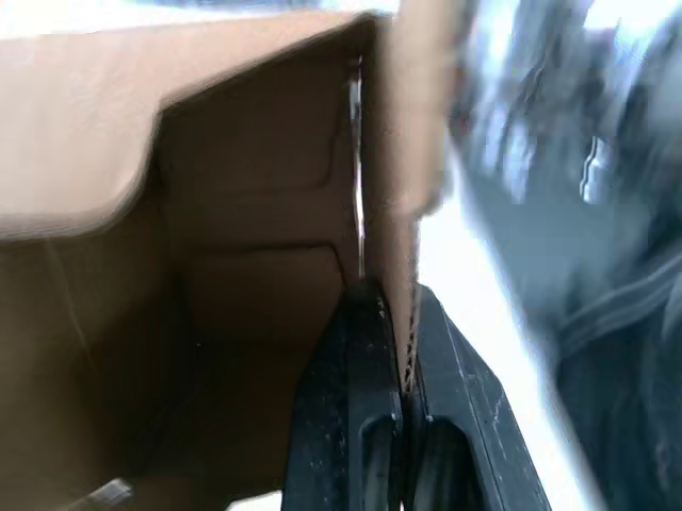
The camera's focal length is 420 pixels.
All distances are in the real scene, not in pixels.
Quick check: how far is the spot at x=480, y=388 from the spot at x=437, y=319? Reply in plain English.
About 1.3 centimeters.
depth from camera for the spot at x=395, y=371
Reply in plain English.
It's roughly 6.4 centimeters from the lens.
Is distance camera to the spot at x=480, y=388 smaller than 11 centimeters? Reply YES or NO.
YES
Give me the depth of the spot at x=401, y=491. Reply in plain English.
Close to 6.1 centimeters.
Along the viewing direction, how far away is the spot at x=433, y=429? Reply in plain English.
About 5.7 centimeters.
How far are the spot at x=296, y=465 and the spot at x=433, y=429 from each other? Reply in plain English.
Looks like 1.9 centimeters.
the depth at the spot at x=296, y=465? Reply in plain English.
I'd estimate 5.3 centimeters.
